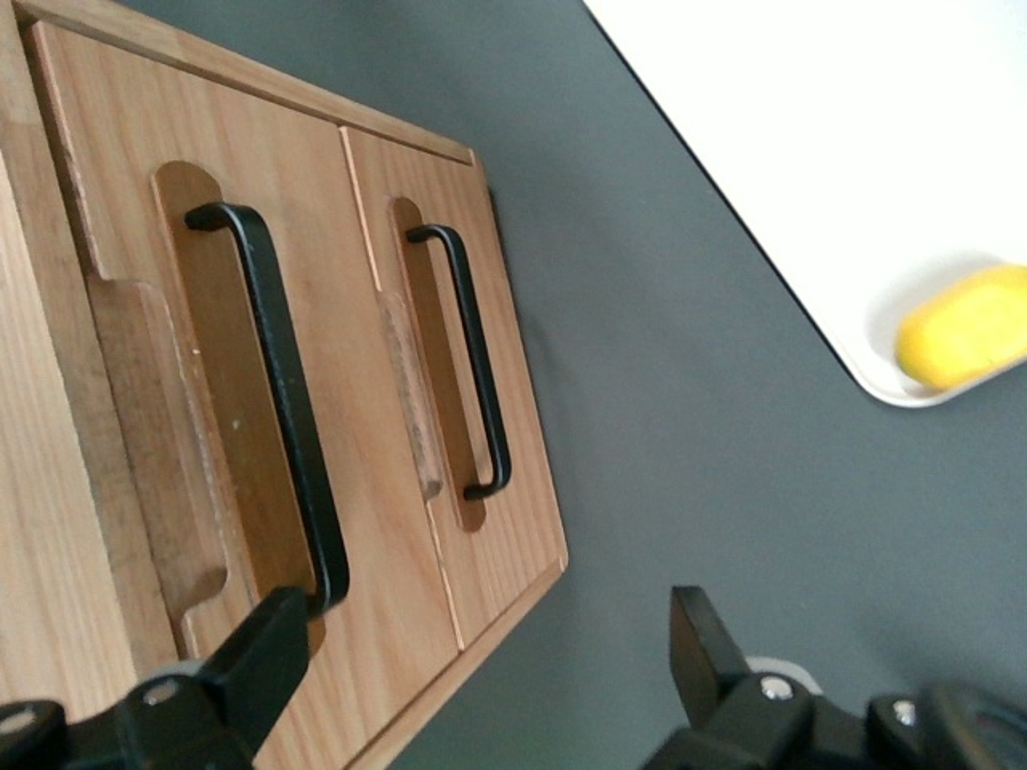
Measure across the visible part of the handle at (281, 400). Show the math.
Actual span ~ 16.0 cm
Opposite edges: (220, 203), (343, 596)
Span in pixels = sqrt((343 - 220)**2 + (596 - 203)**2) = 412 px
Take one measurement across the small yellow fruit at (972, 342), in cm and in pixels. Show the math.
Actual span ~ 5.0 cm
Opposite edges: (951, 288), (985, 374)
Span in pixels = sqrt((985 - 951)**2 + (374 - 288)**2) = 92 px
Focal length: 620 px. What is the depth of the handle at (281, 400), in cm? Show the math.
Distance = focal length * actual span / span in pixels = 620 * 16.0 / 412 = 24.1 cm
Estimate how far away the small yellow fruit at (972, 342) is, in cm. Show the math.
Distance = focal length * actual span / span in pixels = 620 * 5.0 / 92 = 33.7 cm
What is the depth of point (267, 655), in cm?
11.9
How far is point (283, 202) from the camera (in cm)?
29.7
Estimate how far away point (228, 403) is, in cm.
24.5
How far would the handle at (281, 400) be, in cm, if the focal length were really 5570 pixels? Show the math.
Distance = focal length * actual span / span in pixels = 5570 * 16.0 / 412 = 216.3 cm
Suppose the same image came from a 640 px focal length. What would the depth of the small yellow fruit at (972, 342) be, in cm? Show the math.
Distance = focal length * actual span / span in pixels = 640 * 5.0 / 92 = 34.8 cm
